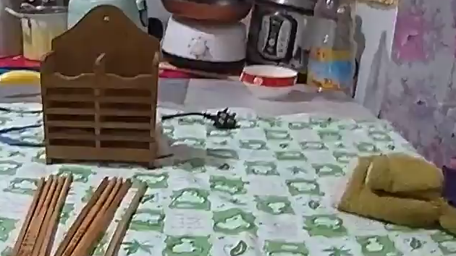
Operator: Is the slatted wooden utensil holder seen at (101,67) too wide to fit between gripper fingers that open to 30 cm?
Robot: no
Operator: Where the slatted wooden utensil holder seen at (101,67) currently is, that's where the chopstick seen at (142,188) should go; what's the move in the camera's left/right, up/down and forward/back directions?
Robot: left by 5.2 cm, up by 14.2 cm, forward by 3.5 cm
